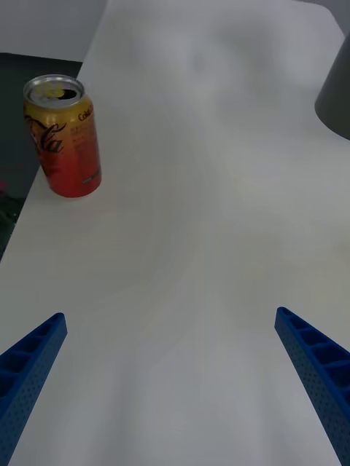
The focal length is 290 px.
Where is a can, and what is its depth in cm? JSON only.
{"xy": [61, 121], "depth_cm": 27.0}
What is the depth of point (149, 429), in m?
0.244
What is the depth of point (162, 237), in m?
0.350
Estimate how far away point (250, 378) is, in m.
0.279
